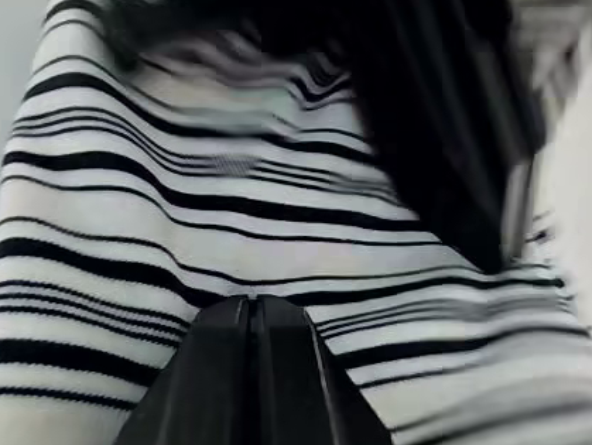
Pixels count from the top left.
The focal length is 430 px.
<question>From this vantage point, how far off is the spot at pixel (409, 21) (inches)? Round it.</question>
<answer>Around 4 in.</answer>
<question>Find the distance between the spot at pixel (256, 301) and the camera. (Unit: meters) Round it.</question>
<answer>Close to 0.09 m.</answer>
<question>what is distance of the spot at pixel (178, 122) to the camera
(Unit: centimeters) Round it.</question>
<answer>Roughly 11 cm.</answer>
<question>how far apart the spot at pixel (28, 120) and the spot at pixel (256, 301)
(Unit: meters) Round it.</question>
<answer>approx 0.07 m</answer>
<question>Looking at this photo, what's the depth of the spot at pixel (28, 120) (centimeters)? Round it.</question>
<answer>10 cm.</answer>
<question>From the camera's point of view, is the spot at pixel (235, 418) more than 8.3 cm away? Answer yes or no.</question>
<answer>no</answer>
